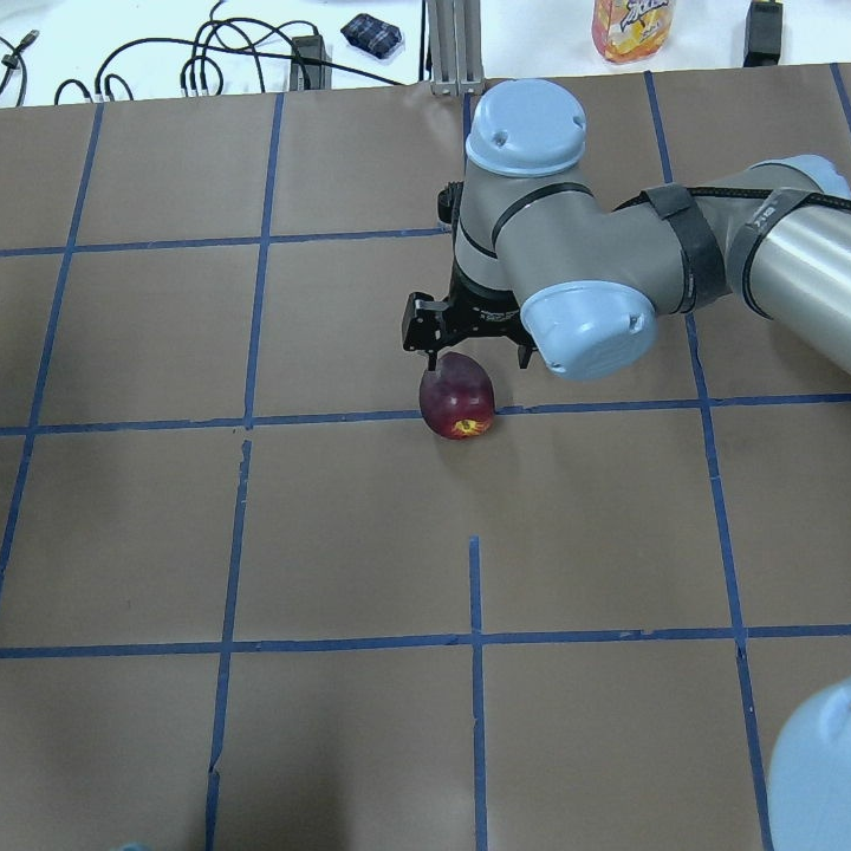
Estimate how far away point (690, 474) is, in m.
0.84
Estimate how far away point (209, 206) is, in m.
1.02
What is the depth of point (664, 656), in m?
0.77
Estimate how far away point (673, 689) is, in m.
0.76
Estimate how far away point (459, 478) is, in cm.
85.7
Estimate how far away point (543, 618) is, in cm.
79.3
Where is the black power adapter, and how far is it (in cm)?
(764, 23), 116.6 cm
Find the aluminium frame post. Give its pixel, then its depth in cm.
(454, 26), 97.7 cm
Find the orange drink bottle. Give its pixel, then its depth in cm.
(622, 31), 114.6 cm
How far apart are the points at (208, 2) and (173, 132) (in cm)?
34.5
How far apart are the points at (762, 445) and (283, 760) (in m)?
0.56
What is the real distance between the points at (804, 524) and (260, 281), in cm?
65.0
